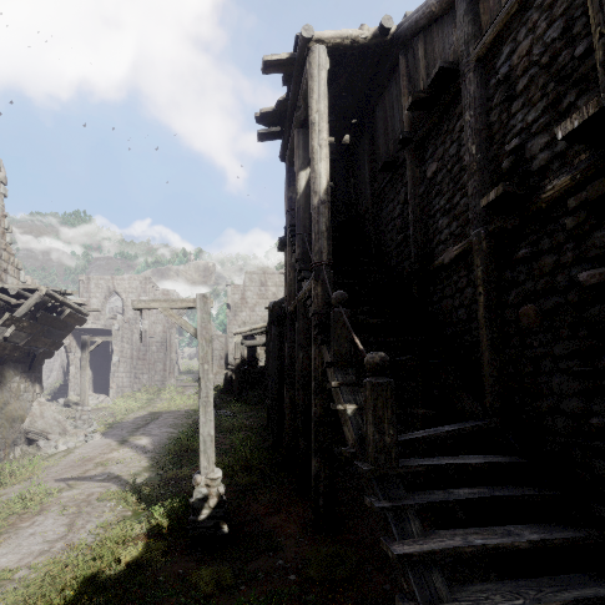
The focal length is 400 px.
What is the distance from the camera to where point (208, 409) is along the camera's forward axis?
25.5 feet

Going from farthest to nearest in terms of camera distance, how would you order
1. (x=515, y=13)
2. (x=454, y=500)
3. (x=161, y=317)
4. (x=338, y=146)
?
(x=161, y=317)
(x=338, y=146)
(x=515, y=13)
(x=454, y=500)

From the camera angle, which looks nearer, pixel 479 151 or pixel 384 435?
pixel 384 435

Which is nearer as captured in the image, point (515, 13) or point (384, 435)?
point (384, 435)

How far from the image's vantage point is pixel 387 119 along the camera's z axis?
10.7 meters

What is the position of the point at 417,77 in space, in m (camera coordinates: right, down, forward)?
(2.48, -4.77, 9.00)

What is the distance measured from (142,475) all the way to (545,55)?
12907 mm

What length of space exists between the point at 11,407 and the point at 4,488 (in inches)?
209

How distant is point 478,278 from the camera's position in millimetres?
5957

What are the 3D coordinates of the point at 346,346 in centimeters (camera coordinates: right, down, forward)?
(73, 75, 657)

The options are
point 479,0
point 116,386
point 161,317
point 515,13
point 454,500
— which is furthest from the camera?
point 161,317

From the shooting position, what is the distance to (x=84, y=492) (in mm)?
10222

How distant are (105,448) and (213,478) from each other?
32.8 ft

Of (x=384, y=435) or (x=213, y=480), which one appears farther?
(x=213, y=480)

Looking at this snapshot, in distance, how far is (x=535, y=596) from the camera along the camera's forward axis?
10.9 feet

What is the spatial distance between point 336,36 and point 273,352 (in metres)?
9.99

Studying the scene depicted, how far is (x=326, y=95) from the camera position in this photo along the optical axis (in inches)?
364

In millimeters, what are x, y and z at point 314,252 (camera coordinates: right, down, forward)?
(270, -994, 8366)

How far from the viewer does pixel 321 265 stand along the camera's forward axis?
822cm

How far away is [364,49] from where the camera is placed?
9863mm

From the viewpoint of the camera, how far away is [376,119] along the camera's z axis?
37.9 feet

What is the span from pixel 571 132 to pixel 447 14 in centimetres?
548

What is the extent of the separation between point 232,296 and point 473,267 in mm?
39659
